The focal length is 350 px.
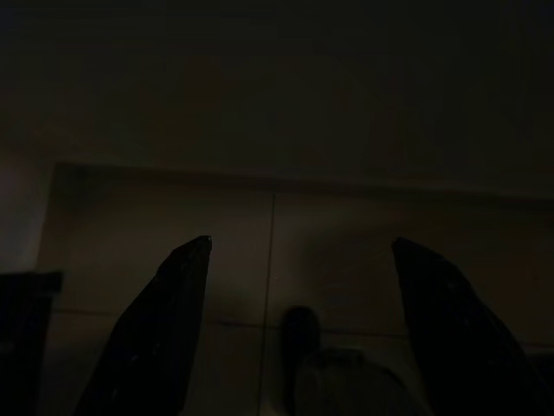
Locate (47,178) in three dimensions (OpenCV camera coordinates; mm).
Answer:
(-397, -49, 589)

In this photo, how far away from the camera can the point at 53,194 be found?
604mm

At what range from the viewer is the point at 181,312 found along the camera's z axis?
0.078m

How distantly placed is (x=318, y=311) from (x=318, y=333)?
3.8 centimetres

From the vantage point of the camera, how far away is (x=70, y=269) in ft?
2.147

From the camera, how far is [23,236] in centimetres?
56.0

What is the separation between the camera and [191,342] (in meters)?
0.085

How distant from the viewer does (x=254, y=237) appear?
65.9cm

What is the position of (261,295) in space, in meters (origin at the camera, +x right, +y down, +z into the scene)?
(-0.030, 0.159, 0.633)

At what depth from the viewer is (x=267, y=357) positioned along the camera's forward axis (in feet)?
2.010

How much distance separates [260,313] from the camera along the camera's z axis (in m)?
0.626

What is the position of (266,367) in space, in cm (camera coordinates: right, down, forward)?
(-2.2, 28.1, 60.9)

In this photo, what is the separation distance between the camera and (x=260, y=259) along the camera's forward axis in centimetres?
64.9
